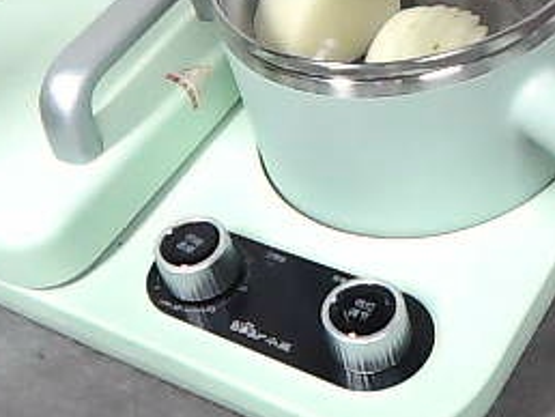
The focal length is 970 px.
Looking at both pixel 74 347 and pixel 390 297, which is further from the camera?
pixel 74 347

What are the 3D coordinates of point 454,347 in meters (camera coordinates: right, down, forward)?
(0.068, 0.053, 0.369)

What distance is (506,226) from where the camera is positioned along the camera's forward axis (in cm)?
40.5

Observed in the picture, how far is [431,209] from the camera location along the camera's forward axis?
39.6 cm

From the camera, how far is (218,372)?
38.5 cm

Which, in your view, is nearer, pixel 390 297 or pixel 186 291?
pixel 390 297

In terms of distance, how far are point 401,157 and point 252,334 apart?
92mm

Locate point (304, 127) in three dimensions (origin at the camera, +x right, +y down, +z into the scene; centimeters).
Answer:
(1.1, -3.2, 38.4)

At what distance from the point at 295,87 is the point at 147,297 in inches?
4.55

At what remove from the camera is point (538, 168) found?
1.301 feet

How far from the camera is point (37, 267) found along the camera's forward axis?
0.42m

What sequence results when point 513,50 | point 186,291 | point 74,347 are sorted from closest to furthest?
point 513,50
point 186,291
point 74,347

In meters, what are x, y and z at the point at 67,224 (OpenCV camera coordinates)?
(-0.091, 0.007, 0.422)

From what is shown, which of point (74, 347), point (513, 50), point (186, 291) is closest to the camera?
point (513, 50)

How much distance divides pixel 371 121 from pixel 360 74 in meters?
0.02

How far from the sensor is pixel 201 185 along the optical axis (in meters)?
0.46

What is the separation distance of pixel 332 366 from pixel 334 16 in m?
0.16

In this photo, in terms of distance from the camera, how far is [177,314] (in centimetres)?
40.6

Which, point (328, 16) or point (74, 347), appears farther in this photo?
point (74, 347)

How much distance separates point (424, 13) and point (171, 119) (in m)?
0.13

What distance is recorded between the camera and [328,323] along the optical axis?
366 millimetres

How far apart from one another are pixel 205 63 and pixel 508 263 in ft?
0.58

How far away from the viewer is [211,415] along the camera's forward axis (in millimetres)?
434
